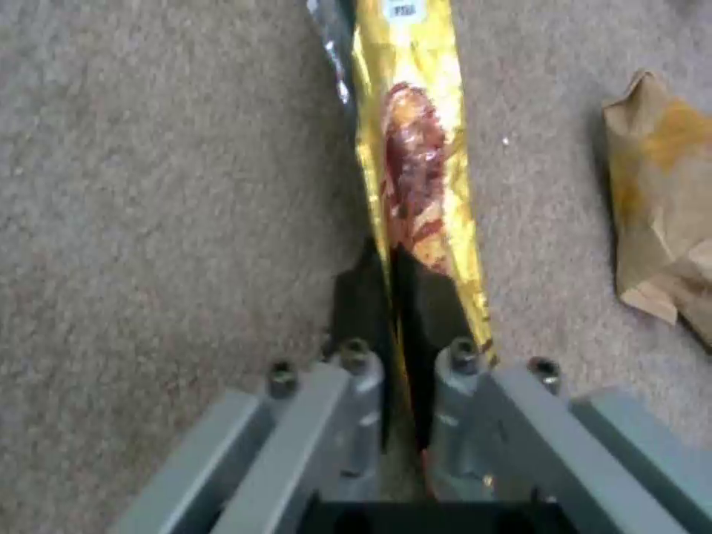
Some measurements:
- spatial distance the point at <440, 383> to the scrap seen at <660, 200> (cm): 17.2
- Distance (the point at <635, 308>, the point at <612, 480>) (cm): 18.8
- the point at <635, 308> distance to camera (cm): 20.3
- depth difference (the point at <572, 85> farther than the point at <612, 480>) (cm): 15.4
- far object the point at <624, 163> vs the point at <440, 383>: point at <624, 163>
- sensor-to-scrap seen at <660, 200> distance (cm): 18.5
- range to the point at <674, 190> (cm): 18.2
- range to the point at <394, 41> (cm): 13.0
